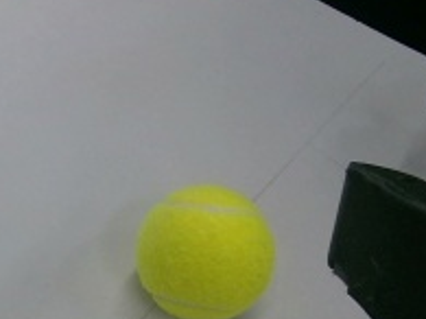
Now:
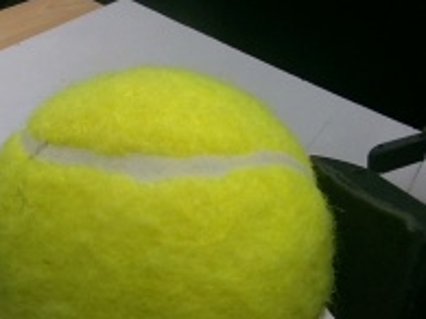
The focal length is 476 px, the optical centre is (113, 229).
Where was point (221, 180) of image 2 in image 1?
moved
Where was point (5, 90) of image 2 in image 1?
[57, 2]
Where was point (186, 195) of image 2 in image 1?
moved
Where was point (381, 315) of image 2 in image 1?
on the gripper
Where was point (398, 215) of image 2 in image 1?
on the gripper
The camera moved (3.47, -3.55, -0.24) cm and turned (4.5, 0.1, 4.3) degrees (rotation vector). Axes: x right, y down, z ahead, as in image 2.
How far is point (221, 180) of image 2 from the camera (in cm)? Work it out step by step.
Match in image 1: it moved, so can't triangulate
Depth by eye ≈ 6.2 cm
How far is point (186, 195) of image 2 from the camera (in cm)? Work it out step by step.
Match in image 1: it moved, so can't triangulate
Depth by eye ≈ 6.1 cm
